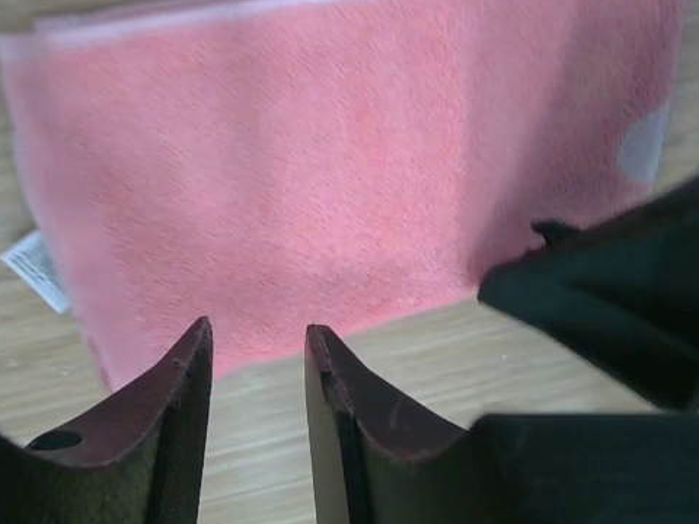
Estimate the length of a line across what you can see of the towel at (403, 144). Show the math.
Actual size: about 25.3 cm
Opposite edges: (34, 215), (670, 94)
Size in pixels = sqrt((670 - 34)^2 + (215 - 94)^2) = 647 px
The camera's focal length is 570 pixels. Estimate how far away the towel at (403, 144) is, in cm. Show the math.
Distance from the camera = focal length * actual size / size in pixels = 570 * 25.3 / 647 = 22.3 cm
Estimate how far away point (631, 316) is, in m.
0.183
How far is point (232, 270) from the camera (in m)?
0.220
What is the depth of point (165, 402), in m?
0.091
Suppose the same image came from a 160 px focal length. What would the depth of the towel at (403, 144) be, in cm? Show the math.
Distance from the camera = focal length * actual size / size in pixels = 160 * 25.3 / 647 = 6.3 cm
